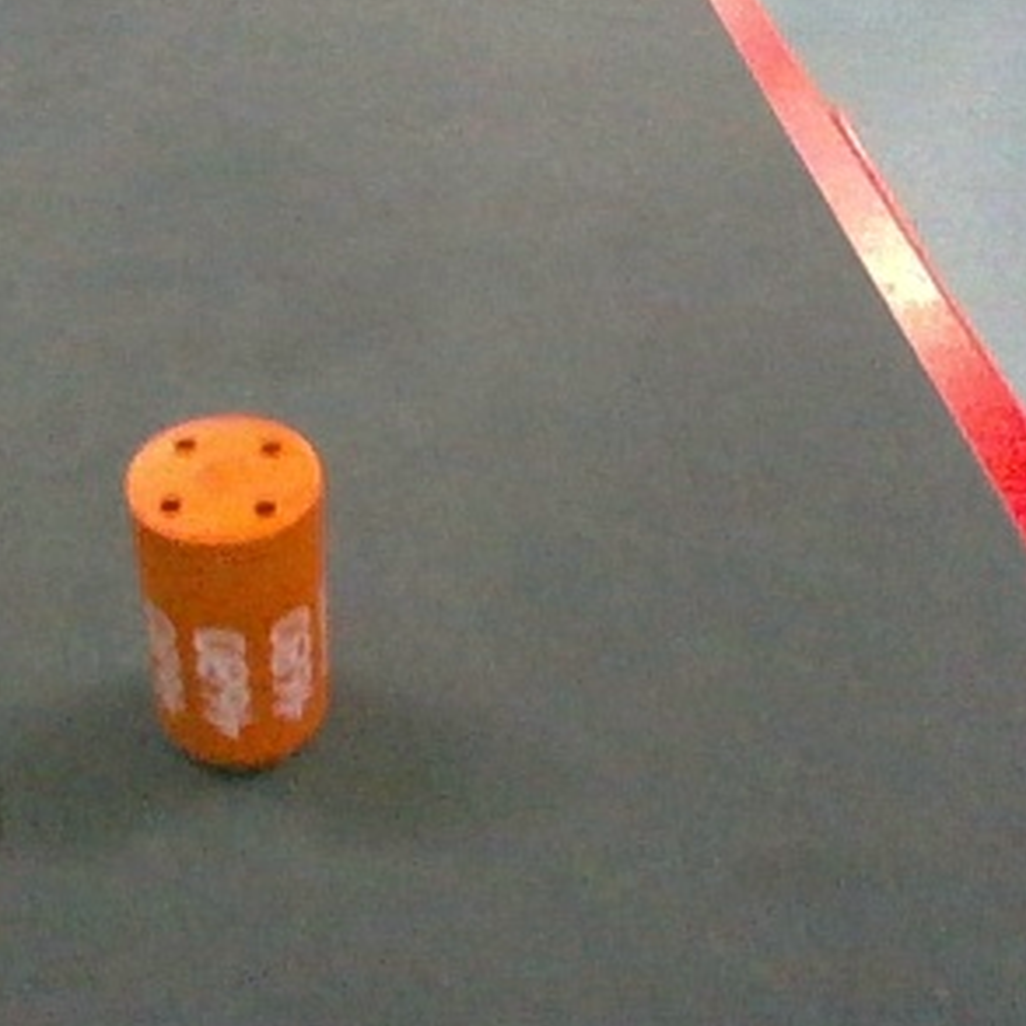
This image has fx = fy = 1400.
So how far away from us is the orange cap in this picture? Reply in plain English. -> The depth at the orange cap is 309 mm.
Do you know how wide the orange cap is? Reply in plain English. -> A gripper closing on the orange cap needs an opening of about 42 mm.
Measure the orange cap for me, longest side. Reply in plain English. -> The object referred to as the orange cap is roughly 87 mm long.
